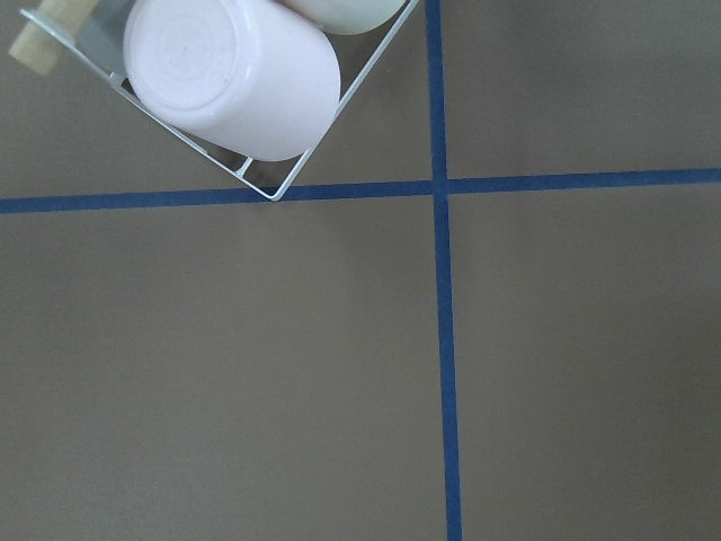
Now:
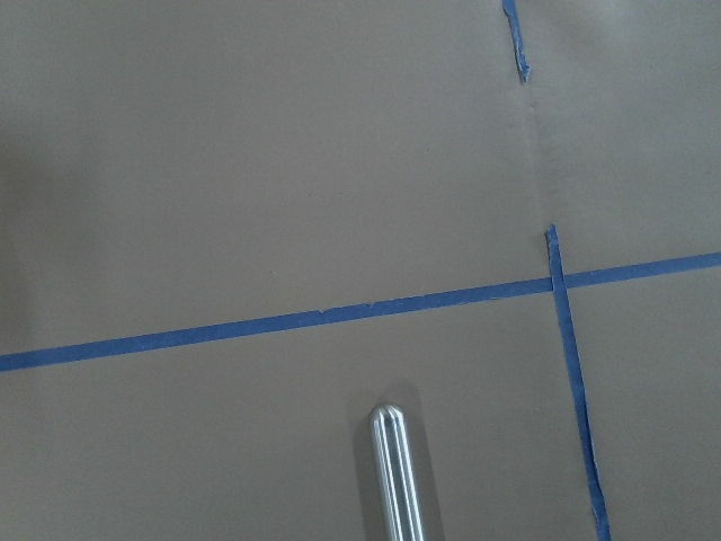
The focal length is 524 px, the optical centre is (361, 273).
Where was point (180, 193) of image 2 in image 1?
[663, 39]
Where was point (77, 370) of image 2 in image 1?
[561, 197]
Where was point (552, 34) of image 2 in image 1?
out of view
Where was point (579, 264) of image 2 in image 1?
out of view
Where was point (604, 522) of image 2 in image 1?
out of view
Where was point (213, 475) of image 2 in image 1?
[674, 306]
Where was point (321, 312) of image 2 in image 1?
out of view
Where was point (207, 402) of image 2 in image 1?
[674, 240]
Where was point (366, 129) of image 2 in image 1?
out of view
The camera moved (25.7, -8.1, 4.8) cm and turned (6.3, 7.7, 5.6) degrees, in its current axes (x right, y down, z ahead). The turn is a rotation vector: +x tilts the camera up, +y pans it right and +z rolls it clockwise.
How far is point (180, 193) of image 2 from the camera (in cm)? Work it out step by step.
Match in image 1: (663, 39)
Lens distortion: small
Corrected for the turn = (663, 39) rotated by (-6.3, -7.7, -5.6) degrees = (547, 95)
Disparity in x = 547 - 180 = 367 px
Pixels from centre = 547 - 361 = 186 px
Depth = (focal length × move right - pixels from centre × move ahead) / disparity = (524 × 25.7 - 186 × 4.8) / 367 = (13466.8 - 892.8) / 367 = 12574 / 367 = 34.3 cm
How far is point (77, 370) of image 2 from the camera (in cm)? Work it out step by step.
Match in image 1: (561, 197)
Lens distortion: small
Corrected for the turn = (561, 197) rotated by (-6.3, -7.7, -5.6) degrees = (477, 242)
Disparity in x = 477 - 77 = 400 px
Pixels from centre = 477 - 361 = 116 px
Depth = (focal length × move right - pixels from centre × move ahead) / disparity = (524 × 25.7 - 116 × 4.8) / 400 = (13466.8 - 556.8) / 400 = 12910 / 400 = 32.3 cm
